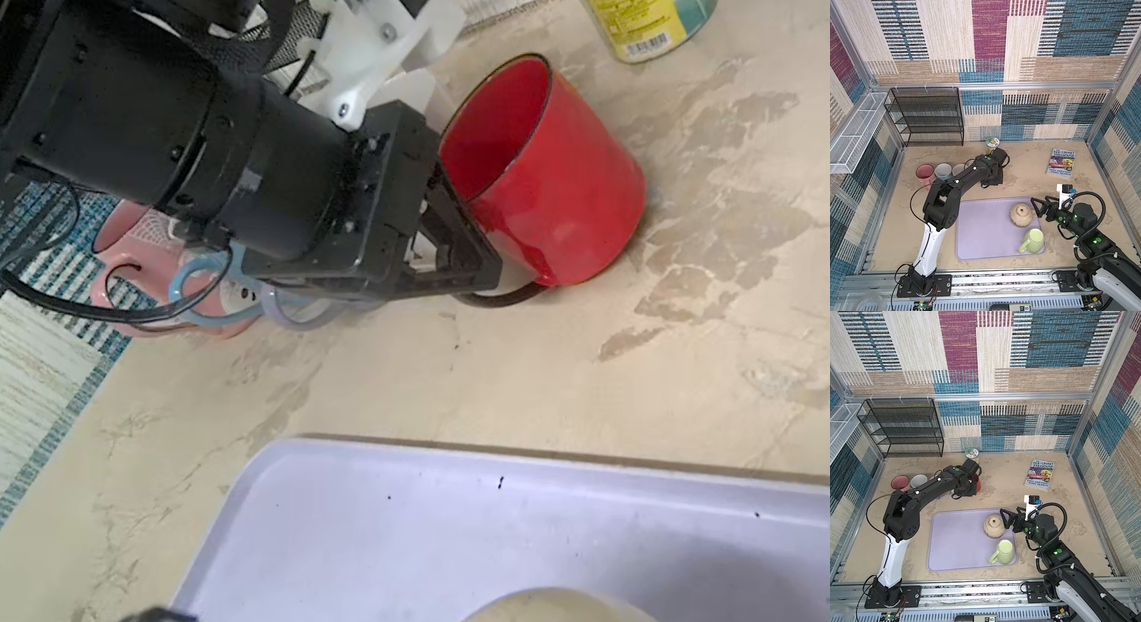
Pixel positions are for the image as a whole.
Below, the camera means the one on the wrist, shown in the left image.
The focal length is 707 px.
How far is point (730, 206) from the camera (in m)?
0.359
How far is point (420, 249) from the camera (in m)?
0.360
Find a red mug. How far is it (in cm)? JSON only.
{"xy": [552, 190], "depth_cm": 33.7}
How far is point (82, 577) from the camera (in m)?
0.495
